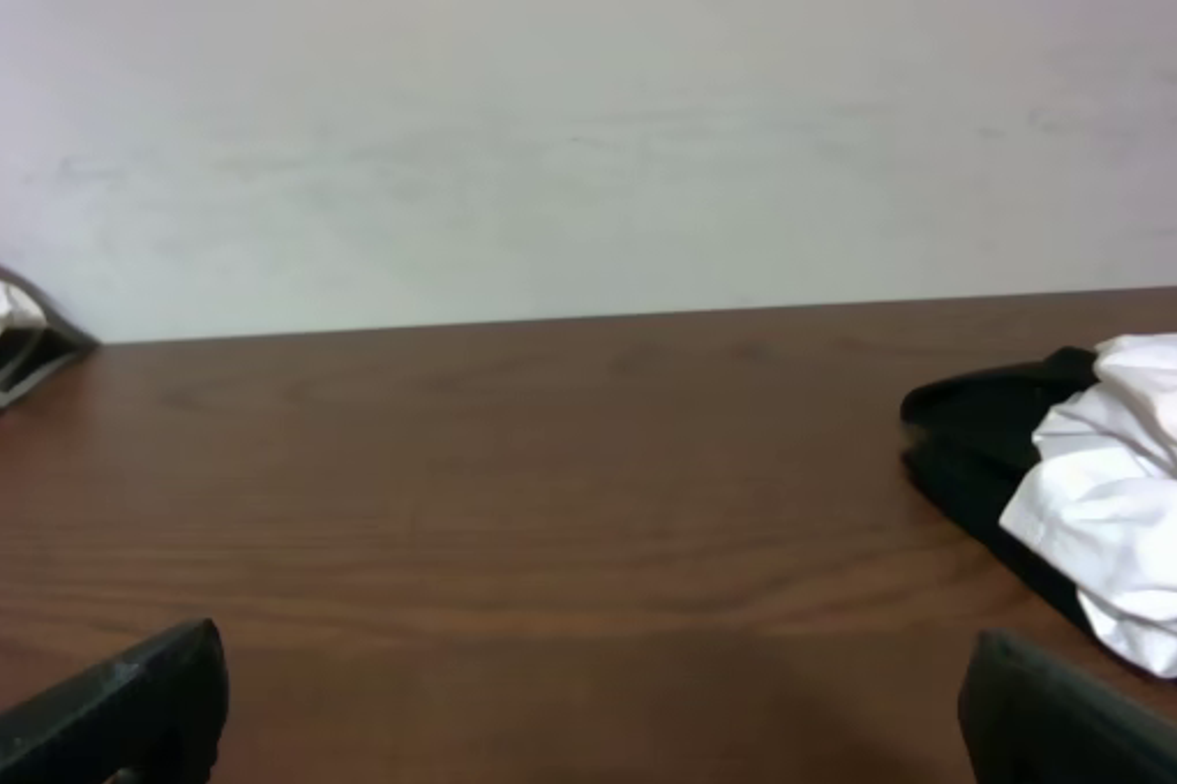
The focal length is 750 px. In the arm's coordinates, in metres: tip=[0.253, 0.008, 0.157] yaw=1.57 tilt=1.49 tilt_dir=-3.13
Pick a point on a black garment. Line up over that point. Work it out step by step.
Black garment: at (972, 416)
Spot straight below the gripper: below the image
Gap right in the image ≈ 0.179 m
Gap up in the image ≈ 0.269 m
Image right, in the arm's axes = (cos(yaw), sin(yaw)) = (cos(1.57), sin(1.57)) = (0.001, 1.000)
Image up, in the arm's axes = (-sin(yaw), cos(yaw)) = (-1.000, 0.001)
Move = gap right × image right + gap up × image up = 0.179 × (0.001, 1.000) + 0.269 × (-1.000, 0.001) = (-0.269, 0.179) m
Target = tip + move = (0.253, 0.008) + (-0.269, 0.179) = (-0.016, 0.187) m
Distance to move = √((-0.269)² + 0.179²) = 0.323 m
Lined up to begin with (within 0.02 m)? 0.323 ≥ 0.02, so no
